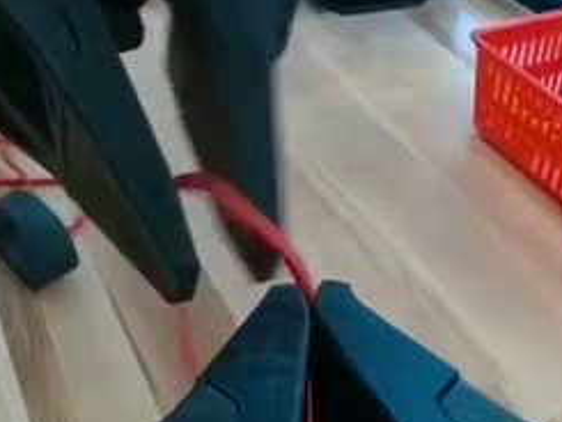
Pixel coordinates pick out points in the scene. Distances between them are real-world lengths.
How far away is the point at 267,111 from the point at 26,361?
7.78 inches

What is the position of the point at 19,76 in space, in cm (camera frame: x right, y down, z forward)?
(-5.1, -2.6, 14.2)

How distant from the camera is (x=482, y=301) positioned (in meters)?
0.330

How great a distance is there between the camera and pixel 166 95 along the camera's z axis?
1.381ft

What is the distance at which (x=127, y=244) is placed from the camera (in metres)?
0.119

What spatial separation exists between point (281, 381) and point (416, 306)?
0.845 ft

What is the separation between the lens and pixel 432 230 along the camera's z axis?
36.1 centimetres

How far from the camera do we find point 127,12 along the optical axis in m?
0.171

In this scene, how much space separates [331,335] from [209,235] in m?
0.258

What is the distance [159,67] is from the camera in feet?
1.444

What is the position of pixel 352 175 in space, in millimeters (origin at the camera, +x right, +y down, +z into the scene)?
(36, -18, 385)

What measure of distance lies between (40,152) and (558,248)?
284 mm

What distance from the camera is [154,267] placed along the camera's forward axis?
0.372 feet

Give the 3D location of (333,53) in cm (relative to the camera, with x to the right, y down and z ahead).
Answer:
(3.3, -10.0, 47.1)

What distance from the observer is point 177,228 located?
11.2 cm

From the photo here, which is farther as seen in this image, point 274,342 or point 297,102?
point 297,102

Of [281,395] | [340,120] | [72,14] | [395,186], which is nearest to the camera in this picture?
[281,395]

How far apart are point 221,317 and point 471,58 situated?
0.272 m

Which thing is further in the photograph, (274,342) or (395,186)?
(395,186)

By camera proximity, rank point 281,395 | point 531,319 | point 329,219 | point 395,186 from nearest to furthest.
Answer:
point 281,395, point 531,319, point 329,219, point 395,186

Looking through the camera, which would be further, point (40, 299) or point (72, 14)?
point (40, 299)

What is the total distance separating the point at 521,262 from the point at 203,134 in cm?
25.0

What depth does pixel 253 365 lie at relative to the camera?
0.077 m
